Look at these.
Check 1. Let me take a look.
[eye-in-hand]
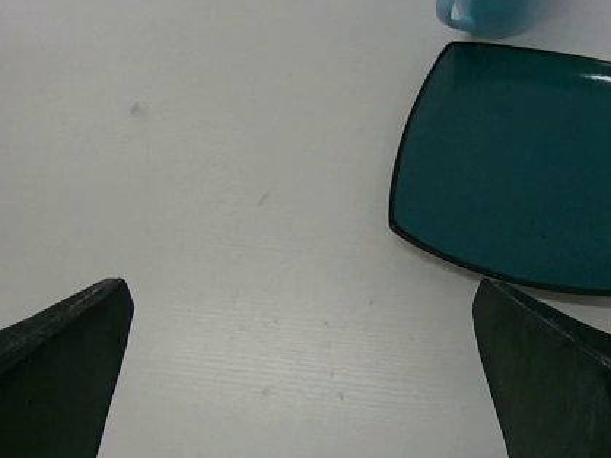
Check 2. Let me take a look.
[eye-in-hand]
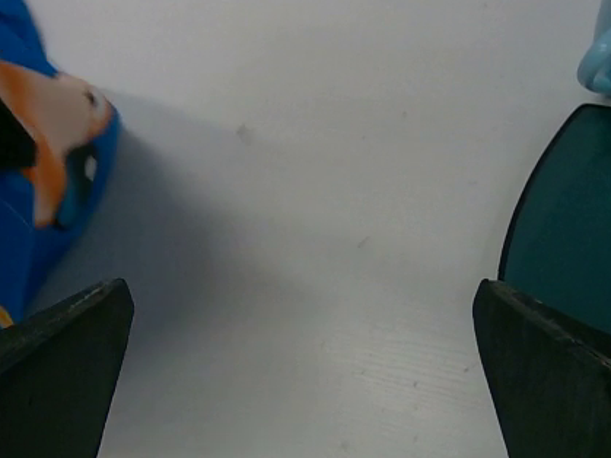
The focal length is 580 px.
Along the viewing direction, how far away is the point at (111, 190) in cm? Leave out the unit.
51.5
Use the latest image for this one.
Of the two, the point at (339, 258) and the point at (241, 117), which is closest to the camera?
point at (339, 258)
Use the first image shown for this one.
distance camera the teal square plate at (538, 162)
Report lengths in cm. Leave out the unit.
41.4
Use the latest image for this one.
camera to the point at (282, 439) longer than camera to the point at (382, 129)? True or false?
False.
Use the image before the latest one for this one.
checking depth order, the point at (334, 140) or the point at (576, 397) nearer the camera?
point at (576, 397)
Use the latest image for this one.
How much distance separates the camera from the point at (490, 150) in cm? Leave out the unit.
44.9
